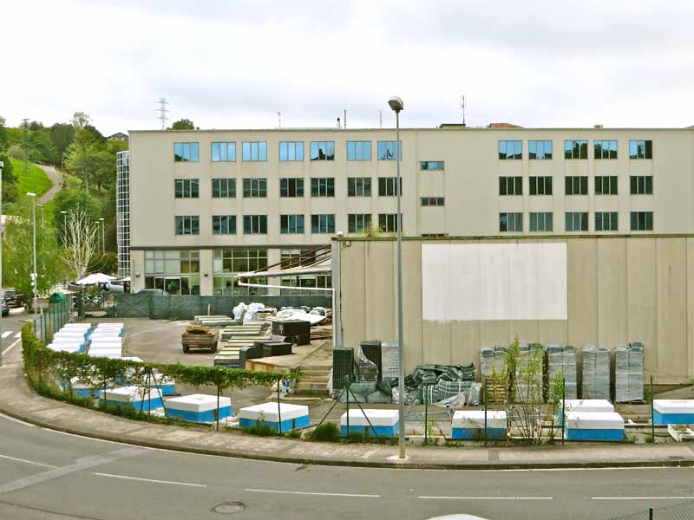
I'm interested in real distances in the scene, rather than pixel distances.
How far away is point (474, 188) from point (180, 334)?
3149 centimetres

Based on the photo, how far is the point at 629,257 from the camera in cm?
2919

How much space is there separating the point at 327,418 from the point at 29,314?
50996 mm

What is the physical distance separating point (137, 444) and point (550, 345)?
52.9 ft

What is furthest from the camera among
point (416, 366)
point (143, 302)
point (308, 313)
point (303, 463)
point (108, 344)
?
point (143, 302)

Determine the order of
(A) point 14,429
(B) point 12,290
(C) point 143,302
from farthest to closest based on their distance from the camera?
(B) point 12,290
(C) point 143,302
(A) point 14,429

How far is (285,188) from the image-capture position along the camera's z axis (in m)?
67.2

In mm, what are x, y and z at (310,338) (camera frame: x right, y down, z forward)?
(-2116, 4506, 40906)

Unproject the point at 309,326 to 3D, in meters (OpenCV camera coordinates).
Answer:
(-2.11, 3.71, 39.84)

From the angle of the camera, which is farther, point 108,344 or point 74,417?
point 108,344

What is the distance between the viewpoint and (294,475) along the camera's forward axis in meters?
17.5

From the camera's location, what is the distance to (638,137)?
67.4m

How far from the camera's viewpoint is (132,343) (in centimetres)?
4475

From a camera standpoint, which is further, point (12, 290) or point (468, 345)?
point (12, 290)

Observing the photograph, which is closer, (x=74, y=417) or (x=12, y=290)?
(x=74, y=417)

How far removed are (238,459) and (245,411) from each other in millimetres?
3334

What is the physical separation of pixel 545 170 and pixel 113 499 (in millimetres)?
58857

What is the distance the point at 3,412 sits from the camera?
2588cm

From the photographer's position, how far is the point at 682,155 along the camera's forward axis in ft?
221

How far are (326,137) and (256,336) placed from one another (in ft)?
96.4

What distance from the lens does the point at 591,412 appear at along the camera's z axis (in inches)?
857

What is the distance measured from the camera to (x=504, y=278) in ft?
97.3

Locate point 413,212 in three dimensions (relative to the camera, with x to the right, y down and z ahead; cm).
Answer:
(617, -439, 6625)
